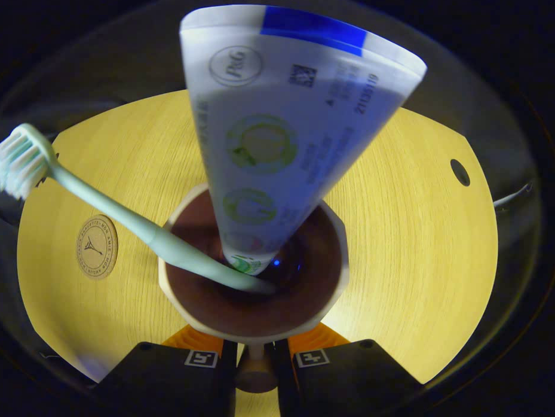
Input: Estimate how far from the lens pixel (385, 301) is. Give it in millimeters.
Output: 153
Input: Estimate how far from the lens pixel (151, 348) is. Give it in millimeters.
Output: 53
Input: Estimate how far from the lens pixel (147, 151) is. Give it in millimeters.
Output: 208
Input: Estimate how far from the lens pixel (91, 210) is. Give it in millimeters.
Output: 171
